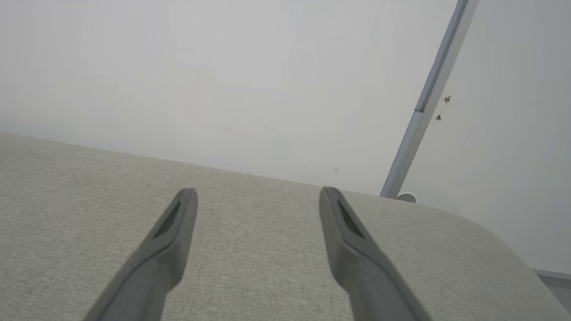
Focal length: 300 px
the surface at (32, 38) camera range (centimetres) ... 45.3
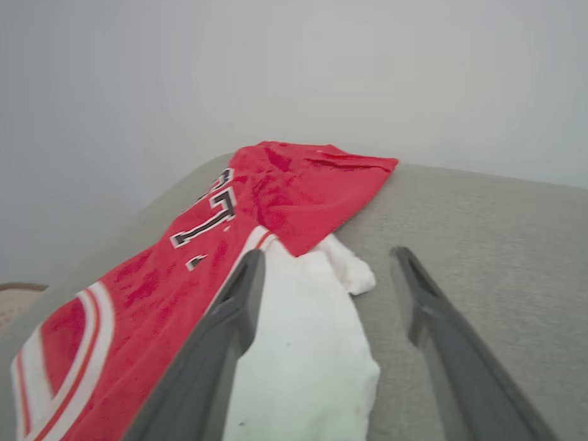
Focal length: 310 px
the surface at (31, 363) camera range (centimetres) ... 21.9
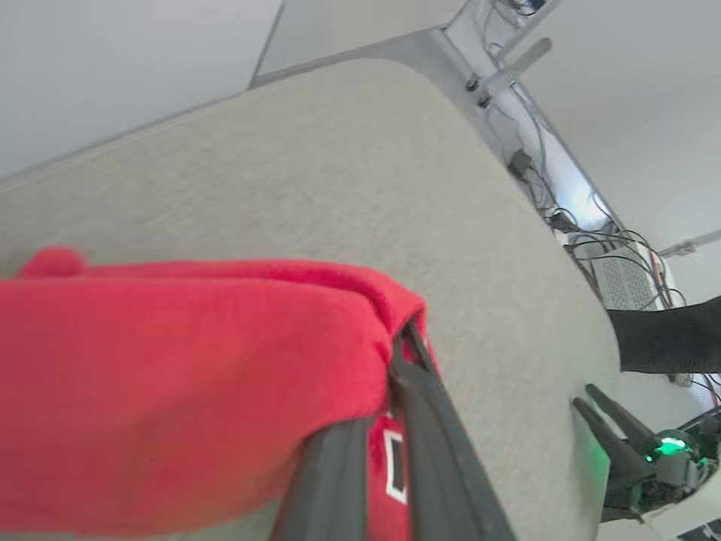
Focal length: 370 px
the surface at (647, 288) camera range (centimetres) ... 116.6
